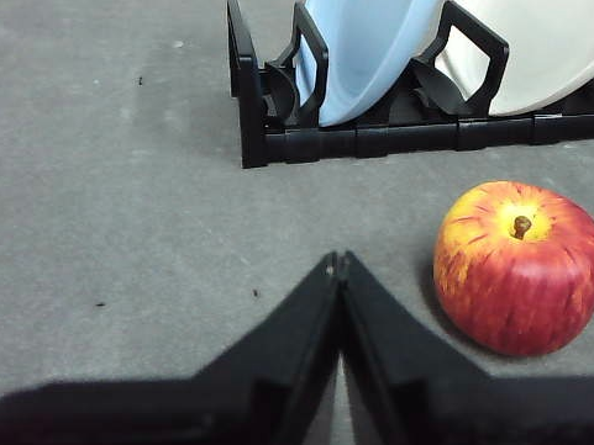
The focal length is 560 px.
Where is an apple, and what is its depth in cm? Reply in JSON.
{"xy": [521, 269], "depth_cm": 22.6}
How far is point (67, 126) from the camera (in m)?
0.399
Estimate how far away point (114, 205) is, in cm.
33.0
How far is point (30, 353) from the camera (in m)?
0.244
